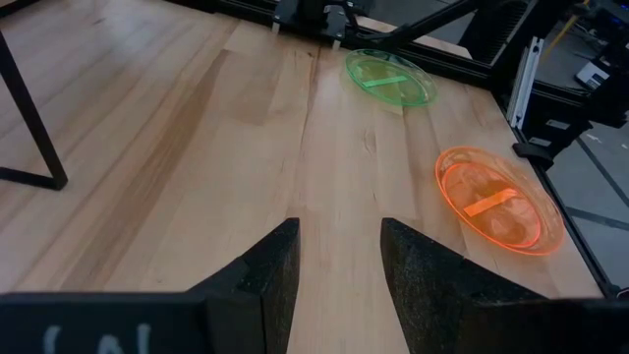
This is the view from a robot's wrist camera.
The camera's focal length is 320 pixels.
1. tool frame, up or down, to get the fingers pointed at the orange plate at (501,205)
Down.
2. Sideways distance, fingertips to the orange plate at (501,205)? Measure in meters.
0.210 m right.
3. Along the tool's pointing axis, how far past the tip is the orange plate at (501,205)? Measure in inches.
Approx. 9.8 in.
